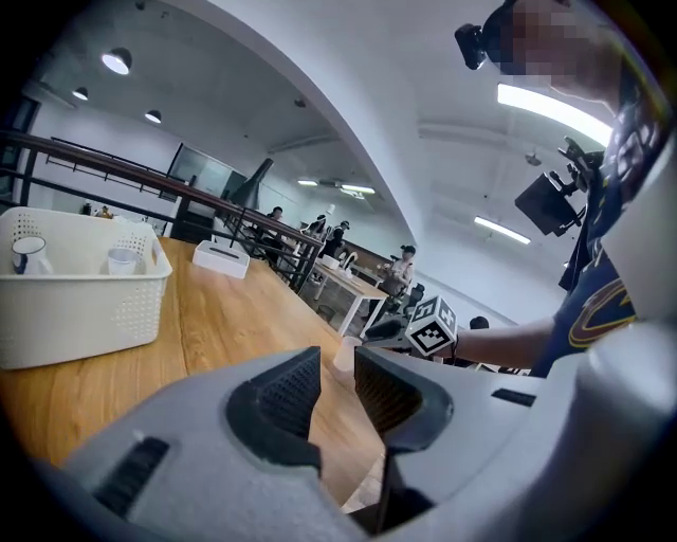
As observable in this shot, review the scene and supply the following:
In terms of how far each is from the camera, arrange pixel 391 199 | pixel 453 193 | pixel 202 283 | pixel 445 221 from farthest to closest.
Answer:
pixel 445 221 → pixel 453 193 → pixel 391 199 → pixel 202 283

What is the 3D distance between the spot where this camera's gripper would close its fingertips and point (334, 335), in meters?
0.471

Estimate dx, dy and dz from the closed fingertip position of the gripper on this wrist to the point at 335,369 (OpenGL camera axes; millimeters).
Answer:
(-11, -211, -264)

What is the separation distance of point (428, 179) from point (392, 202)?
1.539 m

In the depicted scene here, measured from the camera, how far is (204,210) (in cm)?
449.6

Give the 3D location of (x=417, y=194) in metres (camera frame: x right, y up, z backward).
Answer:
(1.678, 1.558, -2.952)

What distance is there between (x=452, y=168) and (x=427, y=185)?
0.788 m

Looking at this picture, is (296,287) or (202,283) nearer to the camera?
(202,283)

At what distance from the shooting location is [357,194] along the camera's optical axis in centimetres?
463.7

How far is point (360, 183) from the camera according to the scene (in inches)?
190.22

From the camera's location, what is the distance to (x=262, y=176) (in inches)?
24.13

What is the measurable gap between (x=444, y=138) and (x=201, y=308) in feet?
10.800

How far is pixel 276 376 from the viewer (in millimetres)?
64

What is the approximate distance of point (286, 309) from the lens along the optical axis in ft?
1.808

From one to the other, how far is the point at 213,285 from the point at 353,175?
200.41 inches

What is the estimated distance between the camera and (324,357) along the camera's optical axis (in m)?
0.406

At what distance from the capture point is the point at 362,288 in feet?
5.795

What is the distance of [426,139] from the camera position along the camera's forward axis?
2059 millimetres

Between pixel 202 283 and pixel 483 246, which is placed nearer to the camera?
pixel 202 283

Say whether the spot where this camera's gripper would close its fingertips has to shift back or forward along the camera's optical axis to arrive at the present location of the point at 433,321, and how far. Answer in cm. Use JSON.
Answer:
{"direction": "forward", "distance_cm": 12.4}

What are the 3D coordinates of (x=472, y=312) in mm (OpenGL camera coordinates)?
(3375, -1105, -3199)

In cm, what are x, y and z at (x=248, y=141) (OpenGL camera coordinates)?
(-302.6, 434.2, -414.1)

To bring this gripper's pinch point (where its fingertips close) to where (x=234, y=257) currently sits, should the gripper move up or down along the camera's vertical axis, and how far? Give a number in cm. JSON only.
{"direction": "up", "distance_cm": 9.8}

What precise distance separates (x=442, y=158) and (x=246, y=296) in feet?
11.737

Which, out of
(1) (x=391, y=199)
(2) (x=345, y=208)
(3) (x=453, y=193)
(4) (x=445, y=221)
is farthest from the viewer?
(2) (x=345, y=208)

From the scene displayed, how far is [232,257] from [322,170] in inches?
220.56

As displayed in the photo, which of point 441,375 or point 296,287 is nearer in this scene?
point 441,375
